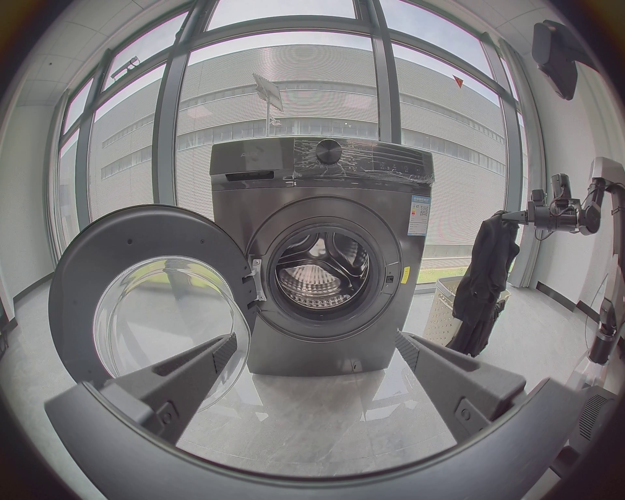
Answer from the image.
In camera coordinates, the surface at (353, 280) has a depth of 79 centimeters.
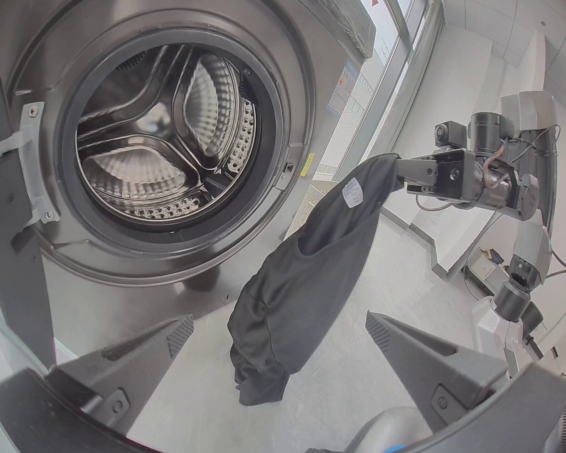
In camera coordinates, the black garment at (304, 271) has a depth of 23 centimeters.
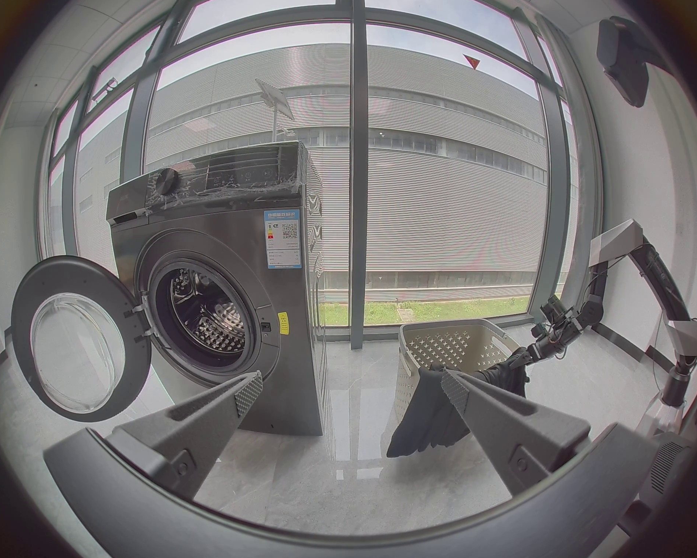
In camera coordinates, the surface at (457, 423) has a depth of 38 centimeters.
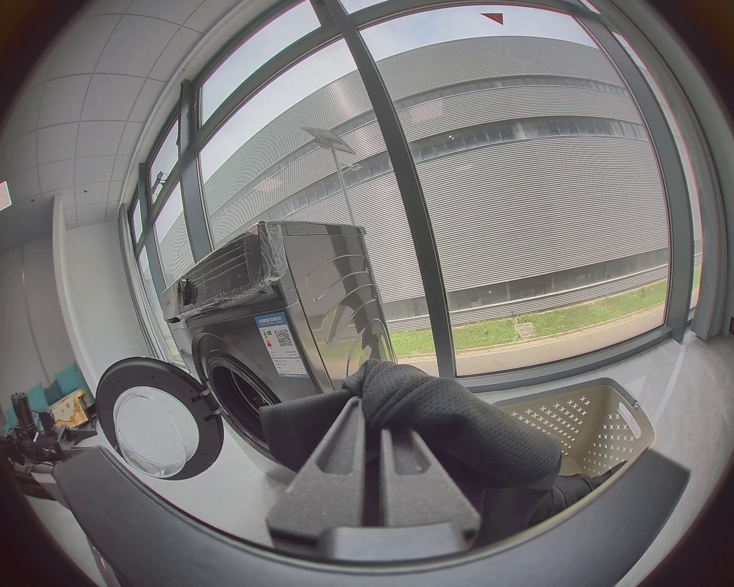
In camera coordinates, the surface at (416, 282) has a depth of 85 centimeters.
